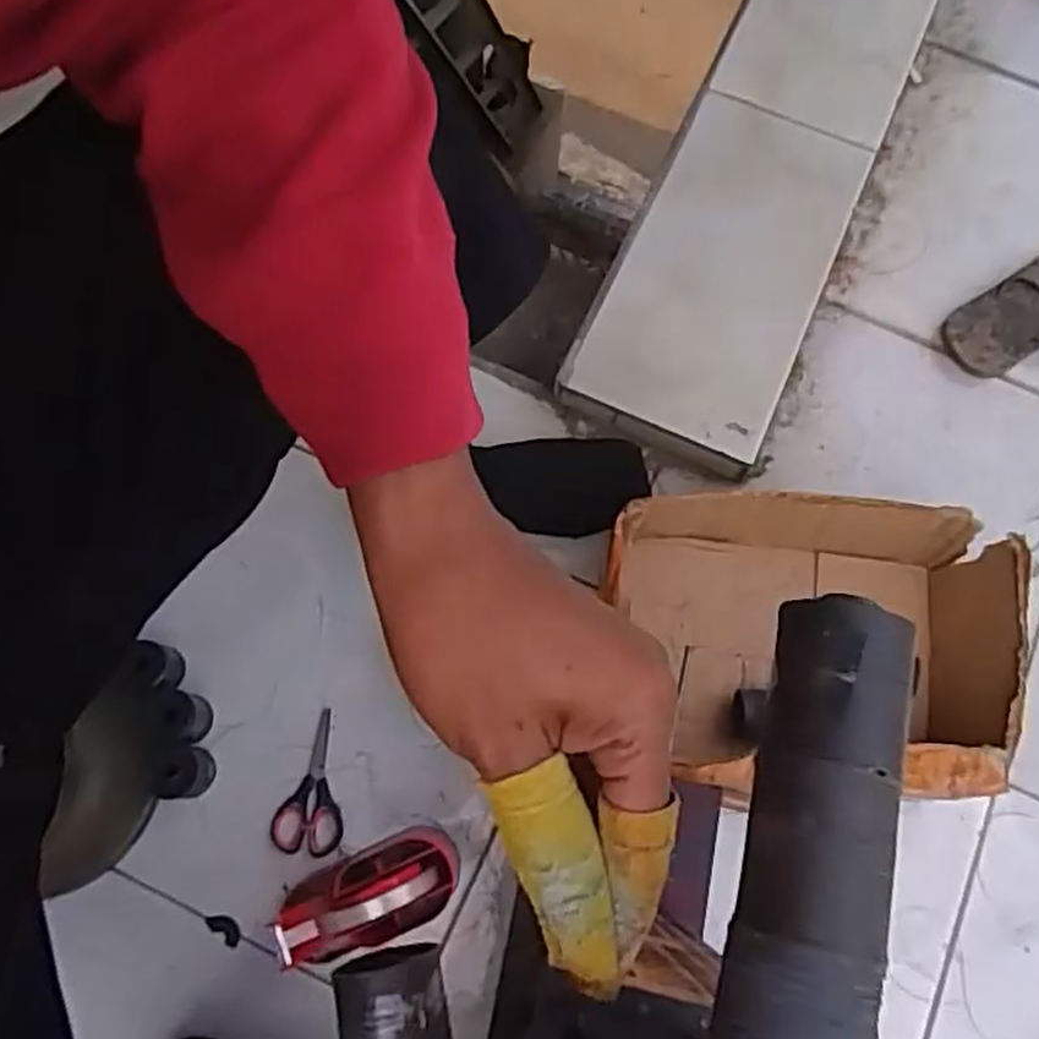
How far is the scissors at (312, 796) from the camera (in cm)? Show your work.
Opposite edges: (332, 710), (271, 844)
Real size across the line of sight ≈ 13.2 cm
Apparent size = √((332 - 271)² + (844 - 710)²) = 147 px
Focal length ≈ 860 px
Distance = focal length × real size / apparent size = 860 × 13.2 / 147 = 77.2 cm
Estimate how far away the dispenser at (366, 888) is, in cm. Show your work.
Opposite edges: (274, 938), (460, 858)
Real size across the line of sight ≈ 16.5 cm
Apparent size = √((460 - 274)² + (938 - 858)²) = 202 px
Distance = focal length × real size / apparent size = 860 × 16.5 / 202 = 70.2 cm
